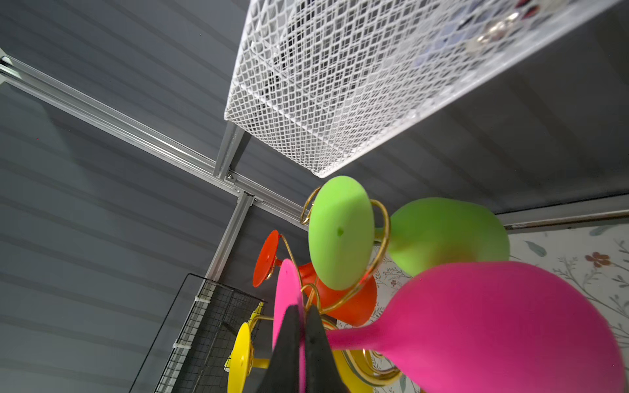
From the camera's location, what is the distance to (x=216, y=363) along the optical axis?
1.636 ft

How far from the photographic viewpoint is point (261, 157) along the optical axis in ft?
1.64

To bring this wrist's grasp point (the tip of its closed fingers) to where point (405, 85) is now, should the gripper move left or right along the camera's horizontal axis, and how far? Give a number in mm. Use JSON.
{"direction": "right", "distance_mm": 58}

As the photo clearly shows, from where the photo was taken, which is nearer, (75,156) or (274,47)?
(274,47)

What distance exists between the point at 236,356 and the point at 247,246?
352mm

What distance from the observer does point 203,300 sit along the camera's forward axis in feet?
1.67

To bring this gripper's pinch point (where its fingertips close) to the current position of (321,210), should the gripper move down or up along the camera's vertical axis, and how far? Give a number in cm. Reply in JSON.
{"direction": "up", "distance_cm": 3.5}

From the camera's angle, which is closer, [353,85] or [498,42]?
[498,42]

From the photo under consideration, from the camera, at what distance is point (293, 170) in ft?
1.67

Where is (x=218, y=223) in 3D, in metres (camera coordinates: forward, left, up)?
(0.594, 0.228, -0.082)

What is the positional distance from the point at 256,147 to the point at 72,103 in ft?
1.42

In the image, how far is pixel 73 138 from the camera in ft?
1.65

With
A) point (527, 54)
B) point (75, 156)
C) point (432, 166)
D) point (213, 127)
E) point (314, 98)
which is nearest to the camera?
point (527, 54)

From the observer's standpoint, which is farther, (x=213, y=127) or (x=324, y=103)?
(x=213, y=127)

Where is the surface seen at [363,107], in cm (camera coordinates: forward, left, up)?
(13.9, -3.8, 5.0)

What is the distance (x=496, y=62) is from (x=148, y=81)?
0.49m

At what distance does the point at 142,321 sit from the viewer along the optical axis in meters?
0.48

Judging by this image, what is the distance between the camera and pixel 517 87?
0.22 meters

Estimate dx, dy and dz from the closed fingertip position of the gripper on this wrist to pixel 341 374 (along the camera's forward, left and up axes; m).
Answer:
(0.124, -0.040, -0.119)

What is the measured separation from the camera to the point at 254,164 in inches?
21.28

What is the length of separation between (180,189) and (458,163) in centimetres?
60.5

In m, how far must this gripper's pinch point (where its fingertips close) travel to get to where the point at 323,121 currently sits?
0.12

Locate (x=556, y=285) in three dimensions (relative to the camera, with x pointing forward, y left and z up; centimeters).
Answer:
(11.4, -13.1, -4.5)

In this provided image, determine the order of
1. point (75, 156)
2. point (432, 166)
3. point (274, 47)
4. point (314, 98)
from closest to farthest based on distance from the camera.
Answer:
1. point (274, 47)
2. point (314, 98)
3. point (432, 166)
4. point (75, 156)

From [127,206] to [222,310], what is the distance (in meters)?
0.32

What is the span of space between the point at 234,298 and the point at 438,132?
1.794 ft

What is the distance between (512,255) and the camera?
1.141ft
